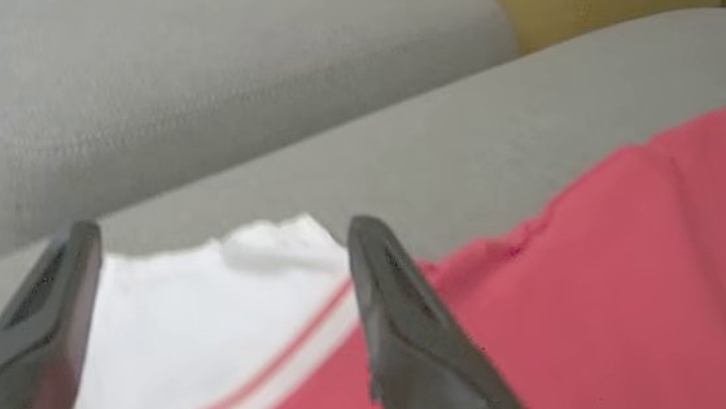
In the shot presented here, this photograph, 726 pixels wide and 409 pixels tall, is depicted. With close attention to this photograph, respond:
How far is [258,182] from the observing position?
1.163ft

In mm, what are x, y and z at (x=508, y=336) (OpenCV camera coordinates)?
(55, 52, 267)

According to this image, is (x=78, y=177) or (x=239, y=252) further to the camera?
(x=78, y=177)

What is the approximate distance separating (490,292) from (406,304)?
20.6 centimetres

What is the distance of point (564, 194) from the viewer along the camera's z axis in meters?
0.330

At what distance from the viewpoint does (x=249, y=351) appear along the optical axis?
247 mm

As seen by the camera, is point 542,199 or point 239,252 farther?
point 542,199

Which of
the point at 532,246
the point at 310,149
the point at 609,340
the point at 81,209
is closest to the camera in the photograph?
the point at 609,340

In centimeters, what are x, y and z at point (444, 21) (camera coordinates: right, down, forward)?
(7.4, -17.3, 62.3)

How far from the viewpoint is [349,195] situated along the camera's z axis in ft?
1.117

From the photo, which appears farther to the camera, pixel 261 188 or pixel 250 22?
pixel 250 22

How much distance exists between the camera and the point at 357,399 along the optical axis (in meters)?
0.236

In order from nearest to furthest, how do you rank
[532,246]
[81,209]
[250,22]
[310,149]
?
1. [532,246]
2. [310,149]
3. [81,209]
4. [250,22]

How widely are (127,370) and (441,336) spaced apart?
0.190m

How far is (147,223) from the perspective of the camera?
0.316m

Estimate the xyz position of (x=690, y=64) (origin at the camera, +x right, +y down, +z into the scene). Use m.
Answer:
(0.225, -0.099, 0.497)

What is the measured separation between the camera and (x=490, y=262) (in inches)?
11.83

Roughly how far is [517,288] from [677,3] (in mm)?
638

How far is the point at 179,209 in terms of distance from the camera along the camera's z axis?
12.96 inches

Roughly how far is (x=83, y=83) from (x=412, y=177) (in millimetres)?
271

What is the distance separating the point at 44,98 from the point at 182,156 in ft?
0.378

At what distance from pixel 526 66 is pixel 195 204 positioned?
293mm

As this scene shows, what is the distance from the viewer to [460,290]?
0.285m
